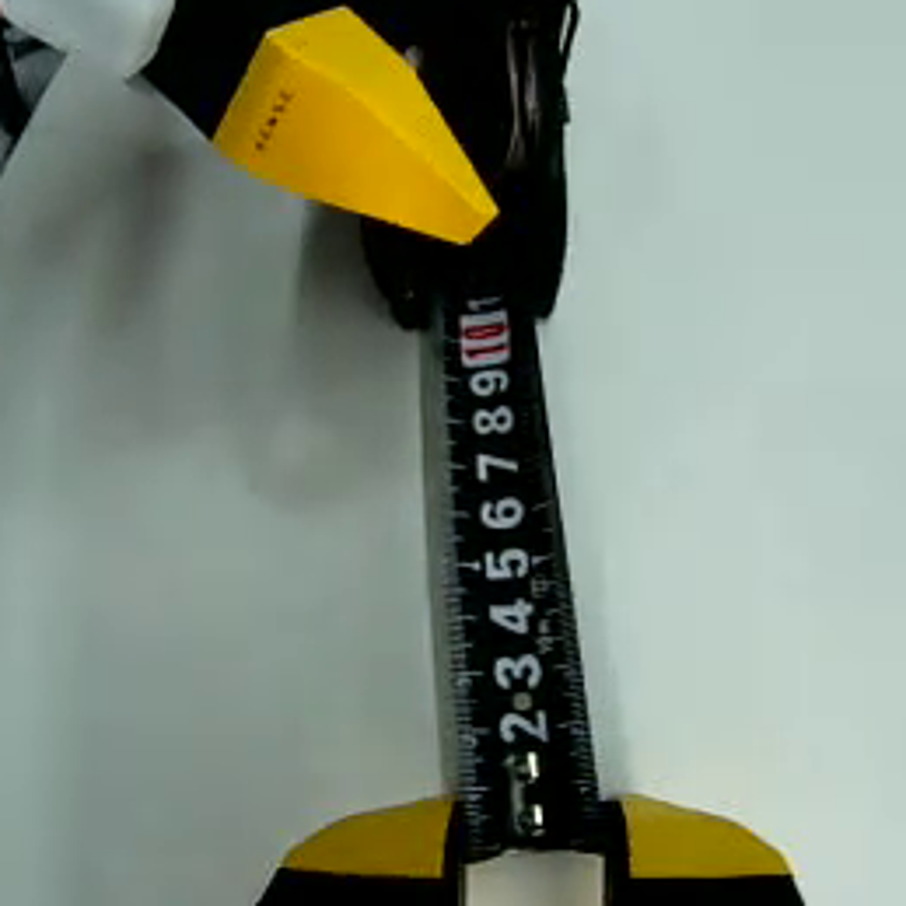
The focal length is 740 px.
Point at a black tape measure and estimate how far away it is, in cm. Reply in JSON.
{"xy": [522, 767], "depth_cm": 10.9}
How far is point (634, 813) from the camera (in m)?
0.097
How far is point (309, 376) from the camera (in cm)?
17.5
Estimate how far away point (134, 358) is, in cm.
18.1
